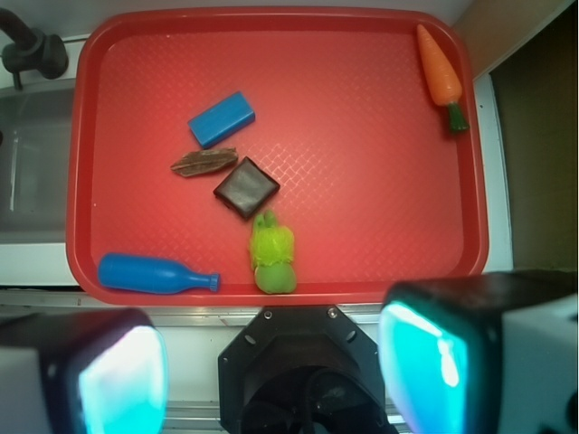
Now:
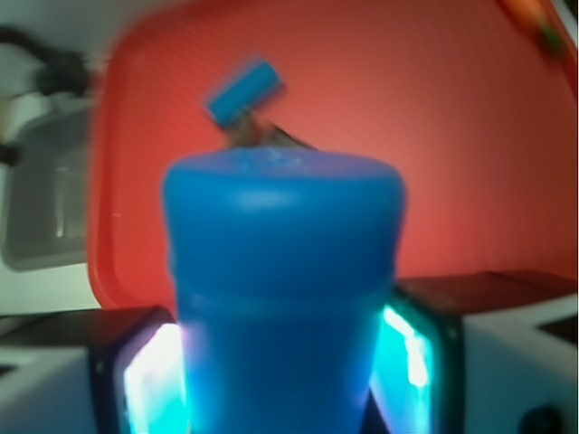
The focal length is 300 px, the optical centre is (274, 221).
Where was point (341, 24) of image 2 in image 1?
[298, 97]
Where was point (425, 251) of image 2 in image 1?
[336, 269]
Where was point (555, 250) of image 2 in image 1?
[414, 274]
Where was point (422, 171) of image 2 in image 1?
[340, 215]
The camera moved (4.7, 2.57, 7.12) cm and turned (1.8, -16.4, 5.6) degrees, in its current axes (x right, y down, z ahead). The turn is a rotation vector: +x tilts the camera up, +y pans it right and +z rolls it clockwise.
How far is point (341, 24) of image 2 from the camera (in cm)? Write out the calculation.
In image 1: (298, 97)
Lens distortion: too large to triangulate
Depth ≈ 21.7 cm
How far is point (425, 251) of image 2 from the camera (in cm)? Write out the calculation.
In image 1: (336, 269)
Lens distortion: small
Corrected for the turn = (336, 269) rotated by (-1.8, 16.4, -5.6) degrees = (440, 273)
Shift in y = 273 - 251 = 22 px
Pixels from centre = 273 - 221 = 52 px
Depth = (focal length · move down - pixels from centre · move ahead) / shift = (300 · 2.57 - 52 · 7.12) / 22 = (771 - 370.24) / 22 = 400.76 / 22 = 18.2 cm
